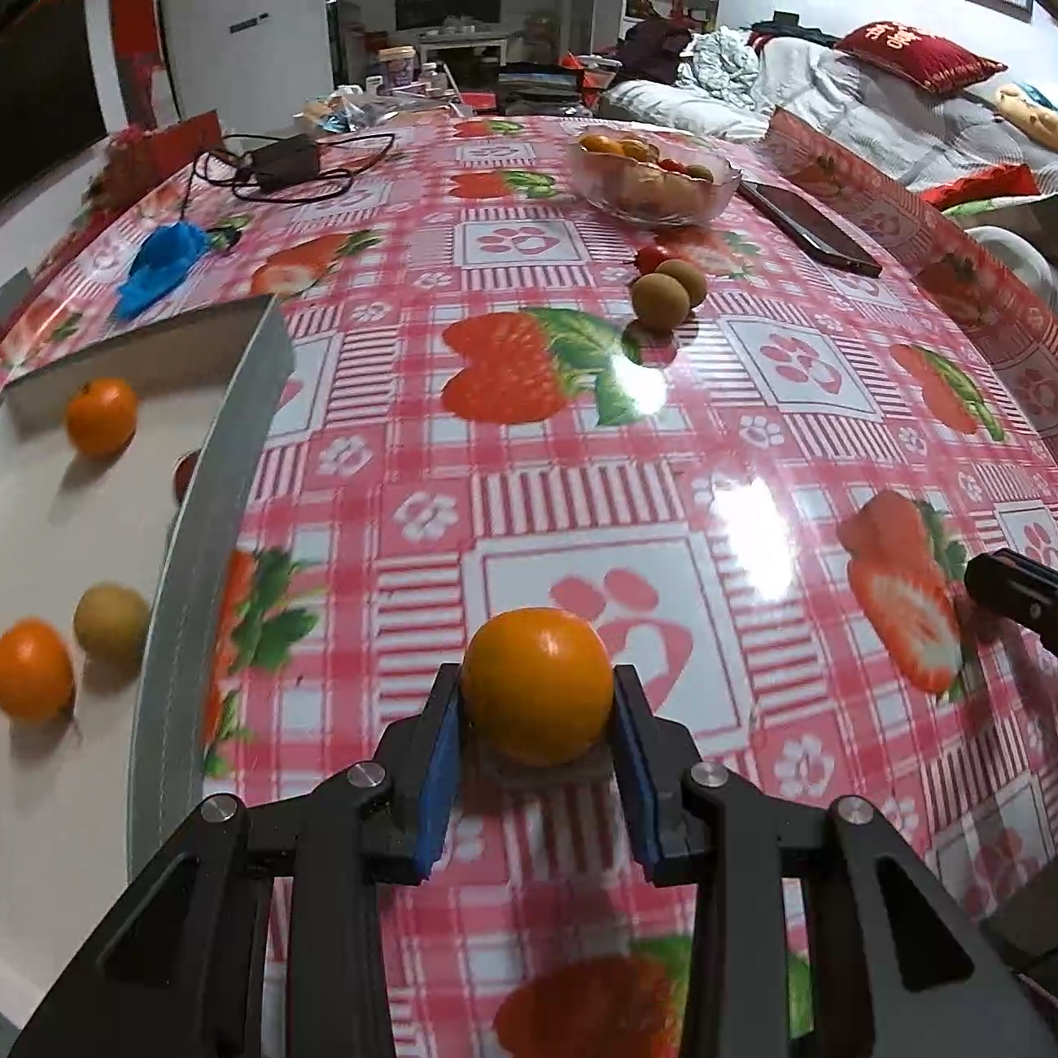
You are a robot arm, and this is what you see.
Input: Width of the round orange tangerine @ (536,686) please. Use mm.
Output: about 32 mm
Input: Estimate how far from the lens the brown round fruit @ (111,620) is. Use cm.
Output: about 10.3 cm
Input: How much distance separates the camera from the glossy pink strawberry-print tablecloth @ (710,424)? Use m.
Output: about 0.176 m
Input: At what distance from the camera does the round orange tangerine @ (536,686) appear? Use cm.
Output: about 9.6 cm
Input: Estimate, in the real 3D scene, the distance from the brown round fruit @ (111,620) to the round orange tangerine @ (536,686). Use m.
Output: about 0.121 m
